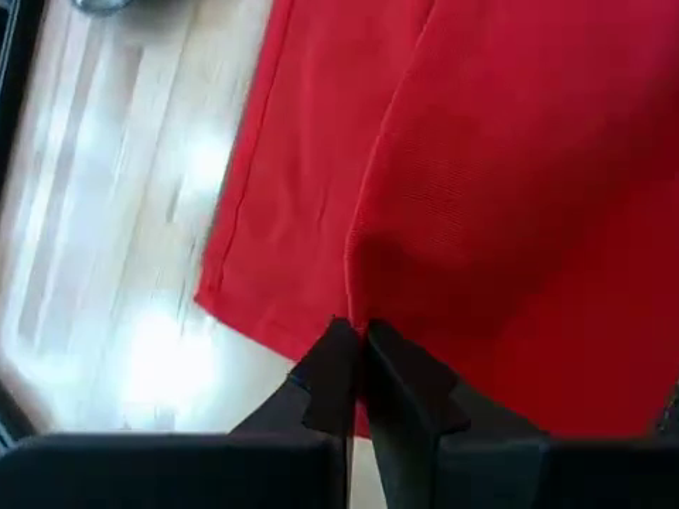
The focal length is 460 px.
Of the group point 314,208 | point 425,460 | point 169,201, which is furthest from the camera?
point 169,201

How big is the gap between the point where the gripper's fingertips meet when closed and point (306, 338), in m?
0.12

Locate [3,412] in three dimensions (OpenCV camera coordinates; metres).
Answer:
(-0.297, 0.140, 0.385)

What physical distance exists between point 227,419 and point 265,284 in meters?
0.08

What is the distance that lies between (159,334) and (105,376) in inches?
2.76

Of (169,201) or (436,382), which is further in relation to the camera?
(169,201)

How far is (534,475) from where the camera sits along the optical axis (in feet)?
0.13

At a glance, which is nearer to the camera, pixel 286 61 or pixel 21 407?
pixel 286 61

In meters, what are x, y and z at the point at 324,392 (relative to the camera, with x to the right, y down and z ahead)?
(-0.002, 0.021, 0.069)

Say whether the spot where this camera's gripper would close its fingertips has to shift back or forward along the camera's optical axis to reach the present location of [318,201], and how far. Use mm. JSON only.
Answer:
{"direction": "forward", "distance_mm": 111}

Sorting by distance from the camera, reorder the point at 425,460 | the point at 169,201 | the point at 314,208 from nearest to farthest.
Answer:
the point at 425,460
the point at 314,208
the point at 169,201

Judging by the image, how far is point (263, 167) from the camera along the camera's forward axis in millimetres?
244

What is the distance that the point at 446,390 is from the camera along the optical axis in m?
0.07

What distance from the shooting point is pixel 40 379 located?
1.209 feet

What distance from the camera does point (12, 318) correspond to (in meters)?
0.41

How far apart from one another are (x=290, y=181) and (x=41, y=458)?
205 mm

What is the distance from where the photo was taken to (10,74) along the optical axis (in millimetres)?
429

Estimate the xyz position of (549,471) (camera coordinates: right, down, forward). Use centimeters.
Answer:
(1.6, 1.7, 3.6)

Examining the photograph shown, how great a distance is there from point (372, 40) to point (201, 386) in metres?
0.21

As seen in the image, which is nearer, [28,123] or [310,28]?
[310,28]

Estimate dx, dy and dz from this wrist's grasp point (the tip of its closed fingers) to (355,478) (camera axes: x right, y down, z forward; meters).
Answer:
(0.003, 0.079, 0.093)

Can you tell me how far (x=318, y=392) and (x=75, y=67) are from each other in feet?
1.39

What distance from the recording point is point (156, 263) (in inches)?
11.64

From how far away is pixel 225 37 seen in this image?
277mm

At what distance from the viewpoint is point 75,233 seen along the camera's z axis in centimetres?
35.7

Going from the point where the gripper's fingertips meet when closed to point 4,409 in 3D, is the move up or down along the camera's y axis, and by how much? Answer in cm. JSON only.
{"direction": "down", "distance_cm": 11.8}
